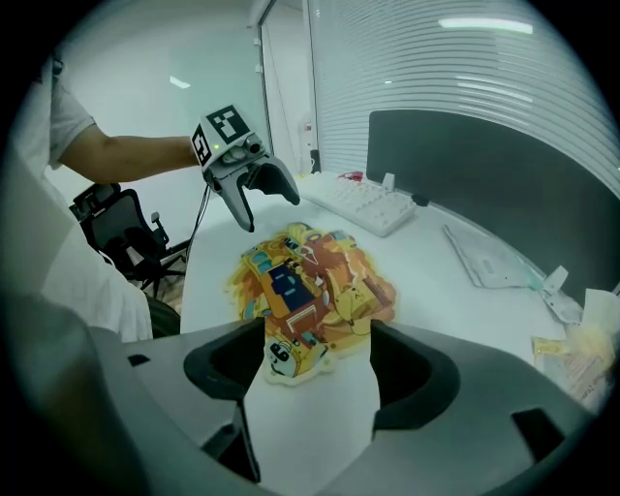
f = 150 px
What depth does the camera see pixel [281, 260] at? No need to be exact. Reply in plain English.

Looks like 21 centimetres.

Of pixel [403, 334] and pixel [288, 256], is the latter farther from the camera?

yep

Depth of pixel [423, 302] from the viewer? No need to be exact. Reply in plain English.

Roughly 14 centimetres.

So how far away from us is pixel [415, 180] in this picture? No need to be exact. Reply in plain English.

36 centimetres.

Pixel [224, 280] — depth? No need to be exact. Reply in plain English.

Around 19 centimetres.

What depth would a depth sensor at the camera report for pixel [314, 264]? No need to be exact. Reply in plain English.

About 20 centimetres.

In the actual world, pixel [403, 334] is how far from pixel [415, 180]? No need to be exact. Reply in plain English.

I get 46 centimetres.

Not the pixel distance, the real one: how far is pixel [423, 302] from pixel [281, 260]? No need to be exact. Reply in plain English.

I get 20 centimetres.

